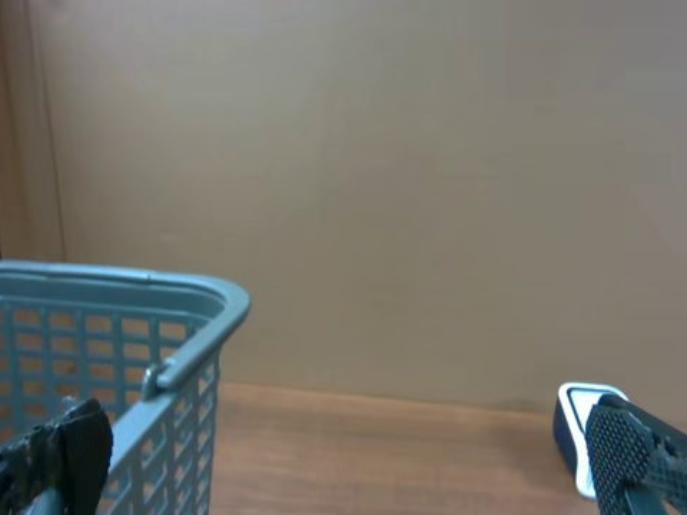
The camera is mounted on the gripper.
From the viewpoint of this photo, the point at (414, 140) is 0.626 meters away.
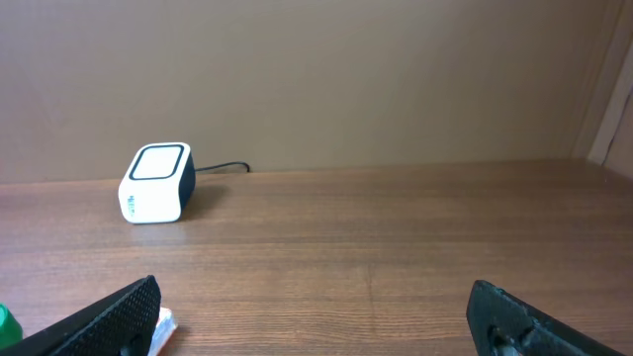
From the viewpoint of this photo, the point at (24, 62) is 0.548 meters away.
